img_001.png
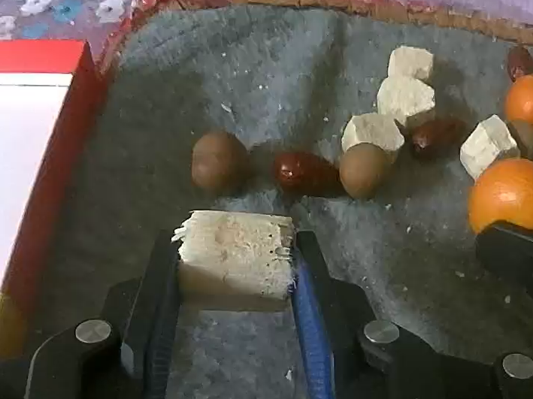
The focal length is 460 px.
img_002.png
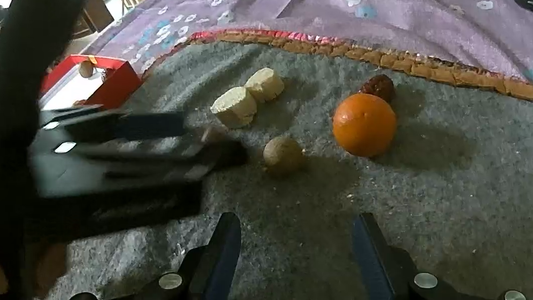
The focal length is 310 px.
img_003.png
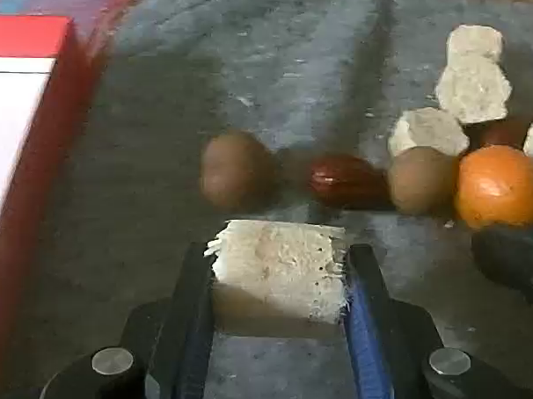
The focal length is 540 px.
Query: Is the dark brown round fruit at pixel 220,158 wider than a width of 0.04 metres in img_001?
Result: no
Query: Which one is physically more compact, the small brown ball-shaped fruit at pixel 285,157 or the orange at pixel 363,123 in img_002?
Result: small brown ball-shaped fruit
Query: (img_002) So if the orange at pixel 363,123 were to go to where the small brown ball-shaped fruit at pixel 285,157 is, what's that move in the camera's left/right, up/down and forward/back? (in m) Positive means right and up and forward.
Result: (-0.039, -0.017, 0.014)
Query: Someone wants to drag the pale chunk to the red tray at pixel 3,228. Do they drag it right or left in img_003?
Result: left
